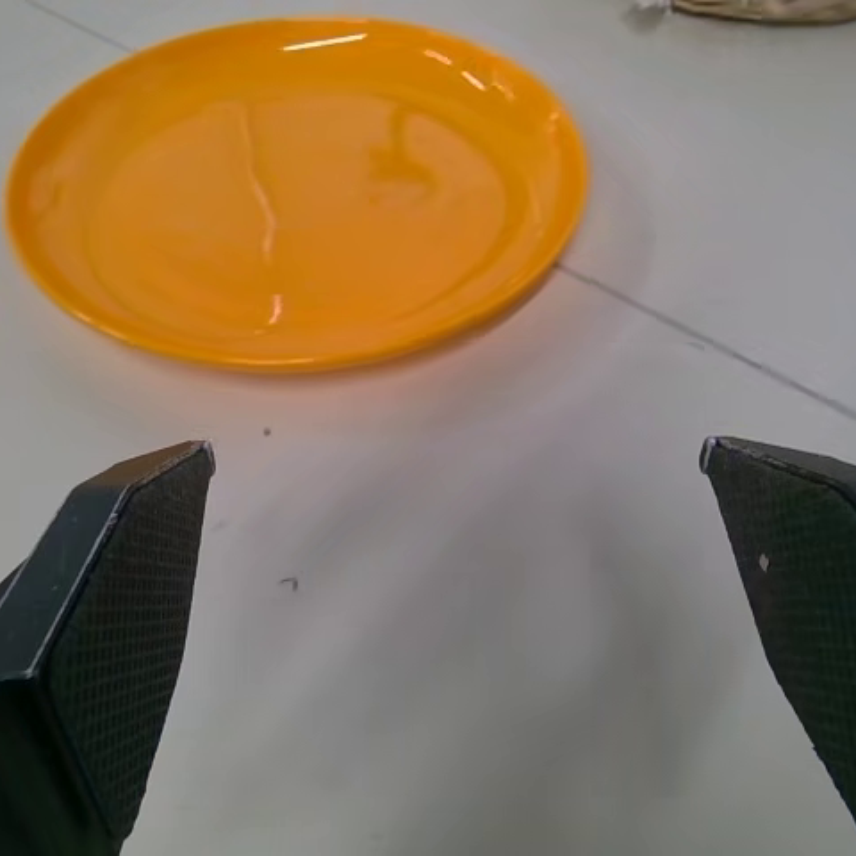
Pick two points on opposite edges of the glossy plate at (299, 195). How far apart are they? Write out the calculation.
Real span ≈ 20.6 cm
Edges: (4, 195), (585, 195)
Span in the image = 585 - 4 = 581 px
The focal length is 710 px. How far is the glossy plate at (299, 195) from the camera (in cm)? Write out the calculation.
Distance = focal length * real span / span in the image = 710 * 20.6 / 581 = 25.2 cm
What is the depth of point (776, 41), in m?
0.358
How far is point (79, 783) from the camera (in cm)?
6.3
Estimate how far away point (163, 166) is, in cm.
28.5
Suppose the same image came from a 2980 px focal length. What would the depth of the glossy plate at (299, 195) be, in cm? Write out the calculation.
Distance = focal length * real span / span in the image = 2980 * 20.6 / 581 = 105.7 cm
